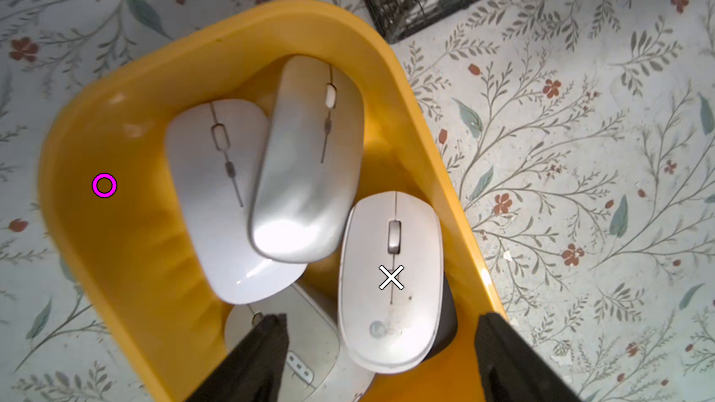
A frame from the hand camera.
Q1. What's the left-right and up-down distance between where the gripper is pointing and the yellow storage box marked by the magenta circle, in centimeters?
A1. left by 13.5 cm and up by 1.7 cm

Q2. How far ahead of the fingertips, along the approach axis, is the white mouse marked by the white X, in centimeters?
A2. roughly 4.9 cm

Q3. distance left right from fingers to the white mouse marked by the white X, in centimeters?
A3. right by 0.8 cm

